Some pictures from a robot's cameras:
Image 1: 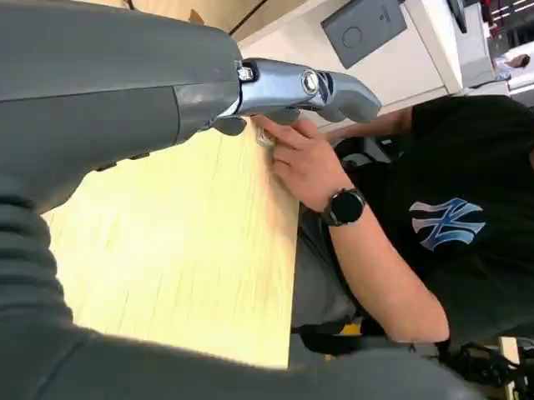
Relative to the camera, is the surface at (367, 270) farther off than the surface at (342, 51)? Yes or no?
yes
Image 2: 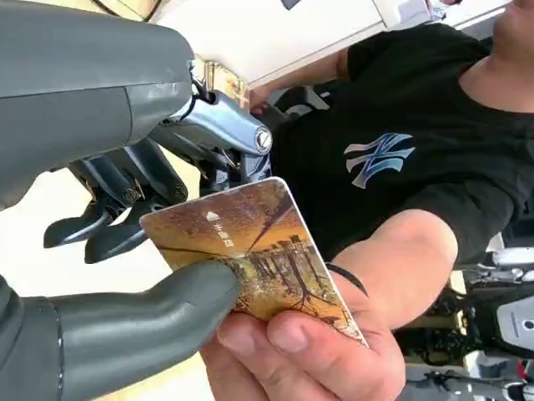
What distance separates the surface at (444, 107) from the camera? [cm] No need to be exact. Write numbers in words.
fifty-six centimetres
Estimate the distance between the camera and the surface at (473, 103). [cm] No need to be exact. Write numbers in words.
fifty-four centimetres
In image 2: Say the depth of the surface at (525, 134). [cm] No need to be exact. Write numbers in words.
fifty-two centimetres
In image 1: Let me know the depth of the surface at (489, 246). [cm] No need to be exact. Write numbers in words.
fifty centimetres
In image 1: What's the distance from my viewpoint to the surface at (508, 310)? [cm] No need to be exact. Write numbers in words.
forty-six centimetres
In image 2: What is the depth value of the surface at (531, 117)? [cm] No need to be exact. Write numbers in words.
fifty-two centimetres
